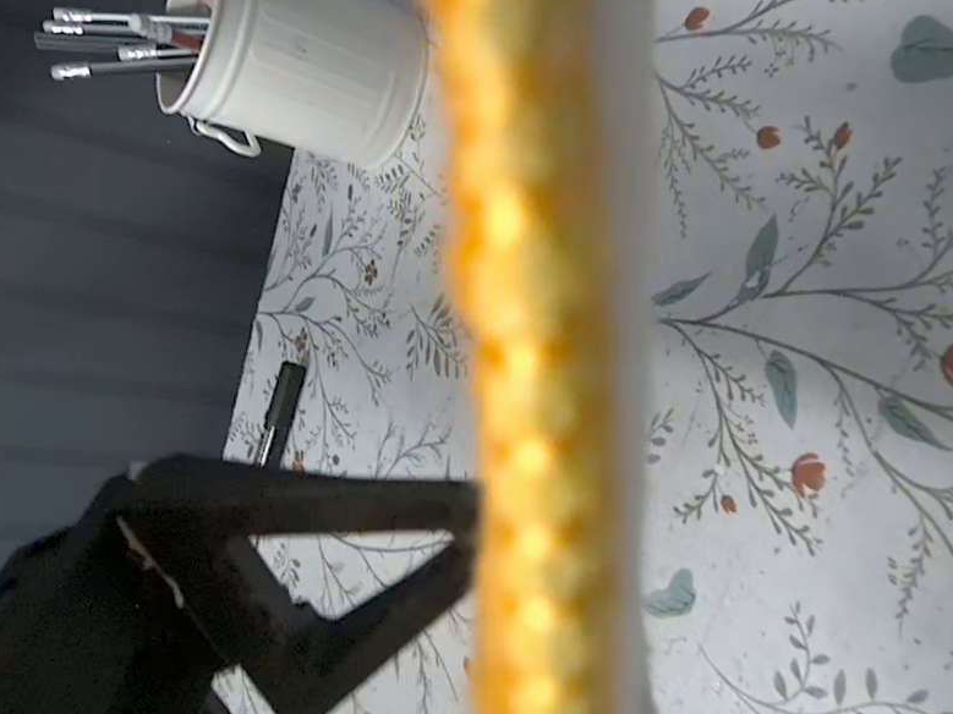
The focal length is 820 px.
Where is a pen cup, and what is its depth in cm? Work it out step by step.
Location: (312, 69)
Opposite edges: (167, 1), (408, 126)
Size in the image = √((408 - 167)² + (126 - 1)²) = 271 px
Actual size ≈ 14.7 cm
Depth = focal length × actual size / size in the image = 820 × 14.7 / 271 = 44.5 cm
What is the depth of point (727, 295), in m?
0.276
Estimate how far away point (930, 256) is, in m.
0.225
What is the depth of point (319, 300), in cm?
51.6
